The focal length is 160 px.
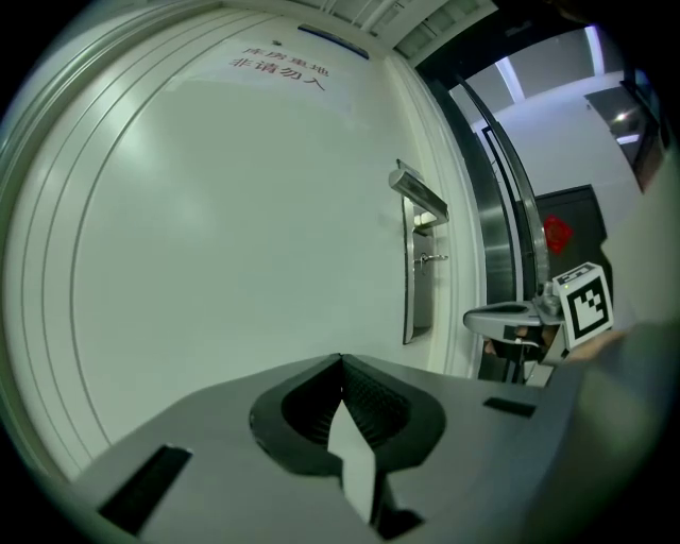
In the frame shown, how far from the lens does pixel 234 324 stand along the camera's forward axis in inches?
5.10

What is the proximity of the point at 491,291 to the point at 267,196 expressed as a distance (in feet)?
2.087

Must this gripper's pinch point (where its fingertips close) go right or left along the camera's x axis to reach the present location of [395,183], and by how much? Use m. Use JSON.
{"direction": "right", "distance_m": 0.051}

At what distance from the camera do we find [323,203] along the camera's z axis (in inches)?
7.28

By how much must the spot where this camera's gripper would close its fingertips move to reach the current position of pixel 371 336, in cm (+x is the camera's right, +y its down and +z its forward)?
(3.0, 3.2, 9.2)

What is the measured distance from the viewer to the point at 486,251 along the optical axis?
43.5cm

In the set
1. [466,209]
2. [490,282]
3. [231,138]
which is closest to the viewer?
[231,138]

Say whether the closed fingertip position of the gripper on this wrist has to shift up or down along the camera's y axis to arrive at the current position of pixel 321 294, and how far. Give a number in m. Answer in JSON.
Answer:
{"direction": "up", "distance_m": 0.028}

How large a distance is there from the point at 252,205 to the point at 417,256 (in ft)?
0.801

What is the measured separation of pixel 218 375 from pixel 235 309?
6.9cm

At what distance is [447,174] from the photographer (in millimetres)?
307

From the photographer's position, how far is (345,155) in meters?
0.210

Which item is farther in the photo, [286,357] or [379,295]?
[379,295]

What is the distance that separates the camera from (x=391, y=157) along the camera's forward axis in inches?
10.36

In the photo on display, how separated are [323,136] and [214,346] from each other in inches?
11.64

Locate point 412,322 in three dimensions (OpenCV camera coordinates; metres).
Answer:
(0.112, 0.081, 0.237)

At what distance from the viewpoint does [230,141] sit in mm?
133

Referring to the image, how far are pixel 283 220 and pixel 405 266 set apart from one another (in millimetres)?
189

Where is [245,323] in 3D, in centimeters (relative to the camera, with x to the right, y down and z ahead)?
(-9.1, 4.9, 13.5)

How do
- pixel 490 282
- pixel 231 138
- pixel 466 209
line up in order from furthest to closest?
pixel 490 282 → pixel 466 209 → pixel 231 138

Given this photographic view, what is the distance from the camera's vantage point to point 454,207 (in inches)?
11.68

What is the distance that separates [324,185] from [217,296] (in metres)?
0.174

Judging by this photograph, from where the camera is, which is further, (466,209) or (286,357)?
(466,209)

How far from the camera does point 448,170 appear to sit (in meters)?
0.311

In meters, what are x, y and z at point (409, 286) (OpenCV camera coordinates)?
(0.106, 0.023, 0.241)

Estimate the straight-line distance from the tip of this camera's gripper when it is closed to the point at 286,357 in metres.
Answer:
0.084

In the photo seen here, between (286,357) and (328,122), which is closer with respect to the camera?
(286,357)
